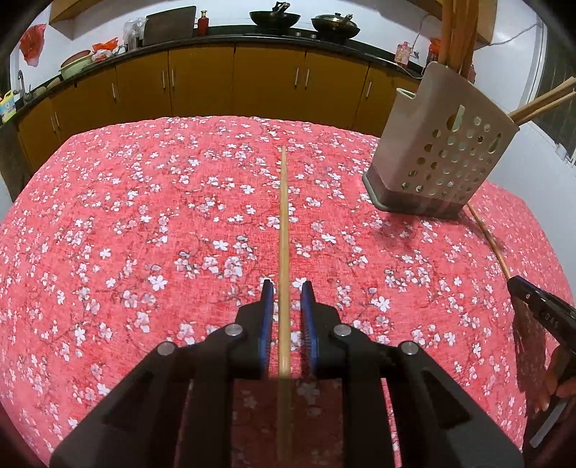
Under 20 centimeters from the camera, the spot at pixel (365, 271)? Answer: Yes
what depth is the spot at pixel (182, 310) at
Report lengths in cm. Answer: Estimated at 11.3 centimeters.
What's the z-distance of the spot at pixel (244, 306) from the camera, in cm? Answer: The camera is 9.0 centimeters from the spot at pixel (244, 306).
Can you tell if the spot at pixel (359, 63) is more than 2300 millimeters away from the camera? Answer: No
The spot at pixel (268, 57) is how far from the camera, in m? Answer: I'd say 0.888 meters.
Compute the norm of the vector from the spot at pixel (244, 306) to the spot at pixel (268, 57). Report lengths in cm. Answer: I'd say 125.7 centimeters.
